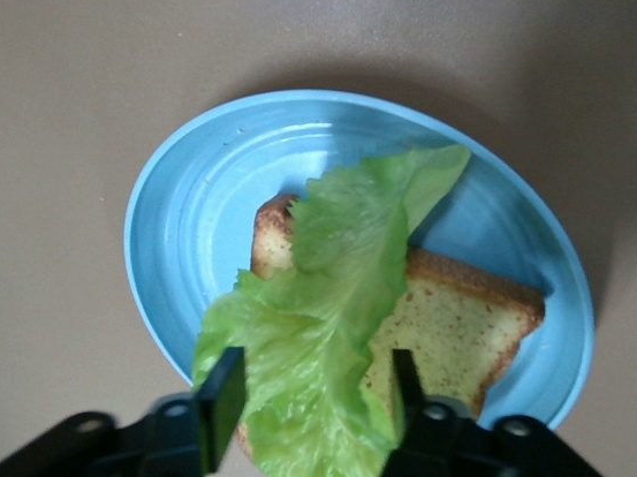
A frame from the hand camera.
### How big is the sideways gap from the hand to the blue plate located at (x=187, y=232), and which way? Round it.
left: 7 centimeters

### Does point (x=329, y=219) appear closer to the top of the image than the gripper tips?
yes

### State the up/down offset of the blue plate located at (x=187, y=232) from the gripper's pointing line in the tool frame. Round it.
up: 4 centimeters

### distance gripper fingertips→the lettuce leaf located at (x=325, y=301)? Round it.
3 centimeters

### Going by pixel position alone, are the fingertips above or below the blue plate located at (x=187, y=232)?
below

